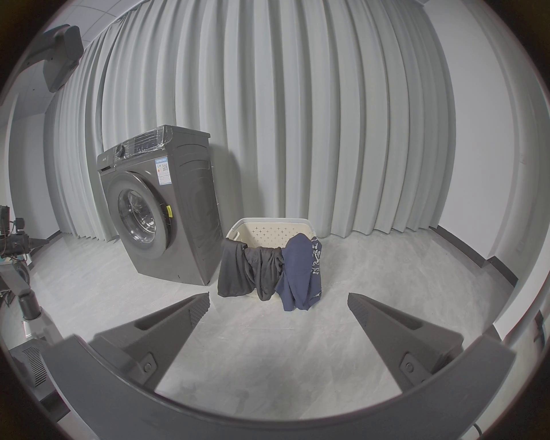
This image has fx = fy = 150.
Operator: How far is the surface at (190, 102) from where the picture was taken? Reply in plain English.
Robot: The surface at (190, 102) appears at a camera distance of 802 mm.
Operator: What's the camera depth reading for the surface at (409, 213)? Reply in plain English.
Robot: In this image, the depth of the surface at (409, 213) is roughly 1095 mm.
Operator: I'm checking: the surface at (320, 168) further than 2100 mm from the camera? Yes or no?
Robot: No
